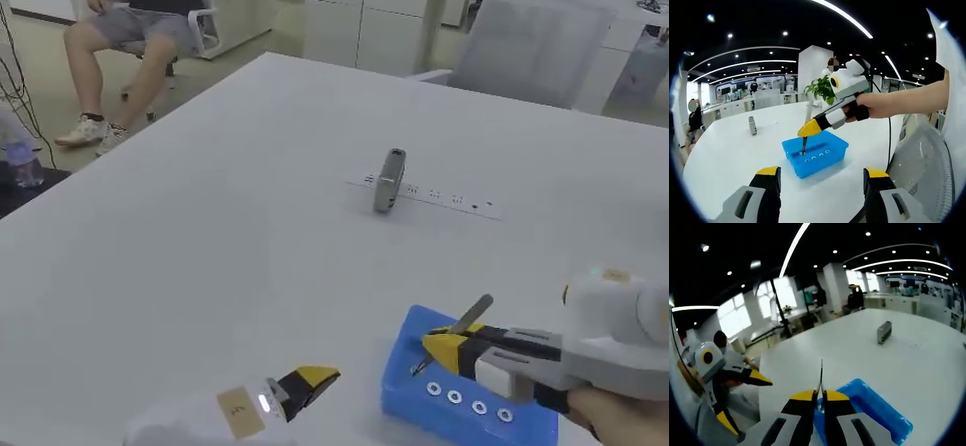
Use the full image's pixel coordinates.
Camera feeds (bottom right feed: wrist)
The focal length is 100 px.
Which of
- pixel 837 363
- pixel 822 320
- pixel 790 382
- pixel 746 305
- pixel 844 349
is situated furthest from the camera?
pixel 746 305

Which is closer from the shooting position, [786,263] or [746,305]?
[786,263]

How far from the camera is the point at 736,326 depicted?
119.09 inches

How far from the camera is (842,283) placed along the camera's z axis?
10.927 ft

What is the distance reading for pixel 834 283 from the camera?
3.27 metres

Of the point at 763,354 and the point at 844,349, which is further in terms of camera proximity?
the point at 763,354

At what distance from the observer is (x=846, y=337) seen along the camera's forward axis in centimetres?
50.2

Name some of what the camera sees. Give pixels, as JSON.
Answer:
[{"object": "container", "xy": [880, 416]}, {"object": "tweezers", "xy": [821, 373]}]

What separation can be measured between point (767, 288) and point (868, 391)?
14.201ft

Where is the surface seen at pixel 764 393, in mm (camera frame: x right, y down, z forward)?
(-186, 180, 266)

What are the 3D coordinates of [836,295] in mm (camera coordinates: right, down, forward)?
(684, -1797, 3549)

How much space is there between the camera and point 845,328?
612mm

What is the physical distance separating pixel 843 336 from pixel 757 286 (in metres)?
0.79

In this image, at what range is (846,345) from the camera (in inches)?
16.77

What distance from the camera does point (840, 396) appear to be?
8.4 centimetres

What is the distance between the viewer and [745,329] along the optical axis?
3265 mm

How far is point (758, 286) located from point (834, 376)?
0.82 meters

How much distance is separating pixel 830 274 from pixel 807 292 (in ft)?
7.48
